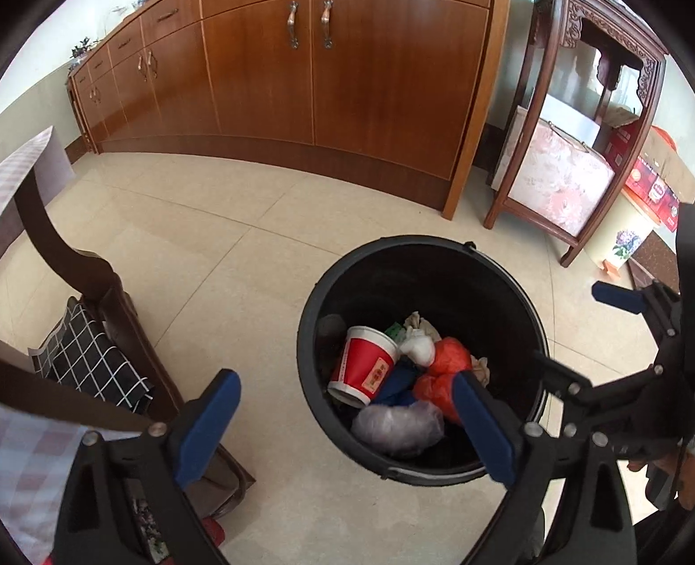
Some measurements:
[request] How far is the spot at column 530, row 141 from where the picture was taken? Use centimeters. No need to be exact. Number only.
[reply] 44
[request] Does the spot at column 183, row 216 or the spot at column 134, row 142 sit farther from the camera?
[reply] spot at column 134, row 142
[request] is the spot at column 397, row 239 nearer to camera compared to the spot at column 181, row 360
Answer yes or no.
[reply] Yes
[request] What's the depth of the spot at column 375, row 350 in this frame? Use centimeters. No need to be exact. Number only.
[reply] 30
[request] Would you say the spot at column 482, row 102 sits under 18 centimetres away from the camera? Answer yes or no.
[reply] No
